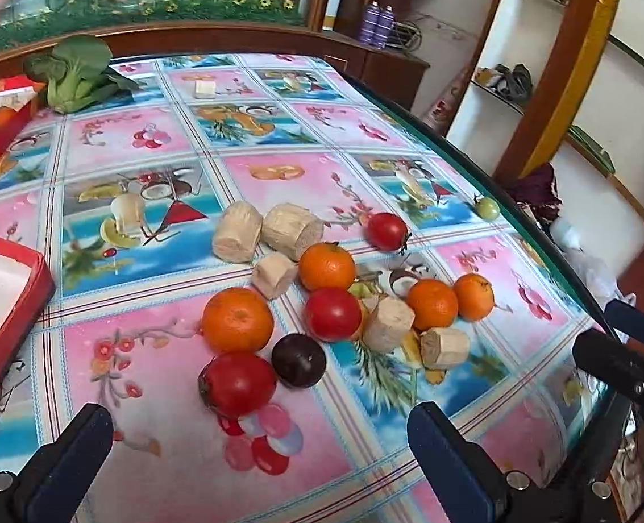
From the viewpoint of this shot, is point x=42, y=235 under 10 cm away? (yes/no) No
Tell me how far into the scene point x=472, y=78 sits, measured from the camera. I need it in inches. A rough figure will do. 45
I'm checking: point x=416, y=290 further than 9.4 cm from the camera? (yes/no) Yes
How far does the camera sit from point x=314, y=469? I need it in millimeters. 144
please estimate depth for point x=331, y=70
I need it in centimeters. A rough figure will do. 62
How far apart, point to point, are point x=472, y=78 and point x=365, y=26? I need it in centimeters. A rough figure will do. 53
